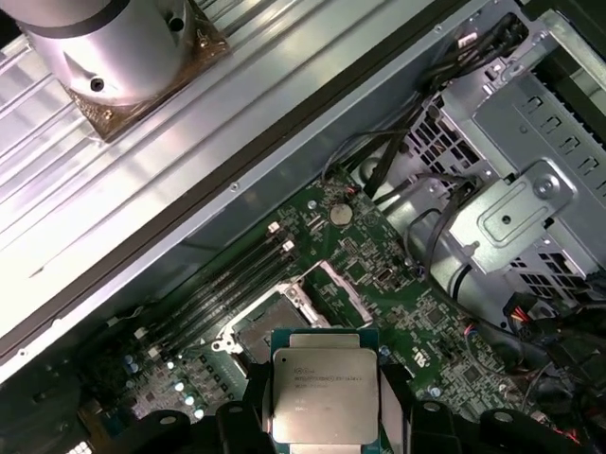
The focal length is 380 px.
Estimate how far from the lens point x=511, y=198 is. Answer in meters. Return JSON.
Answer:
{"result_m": 0.256}
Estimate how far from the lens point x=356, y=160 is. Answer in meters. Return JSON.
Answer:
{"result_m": 0.357}
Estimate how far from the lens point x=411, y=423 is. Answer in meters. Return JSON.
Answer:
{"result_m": 0.102}
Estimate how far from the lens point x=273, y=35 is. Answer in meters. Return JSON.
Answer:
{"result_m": 0.377}
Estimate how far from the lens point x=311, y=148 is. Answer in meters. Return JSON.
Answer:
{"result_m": 0.250}
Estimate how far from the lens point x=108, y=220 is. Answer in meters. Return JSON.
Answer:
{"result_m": 0.369}
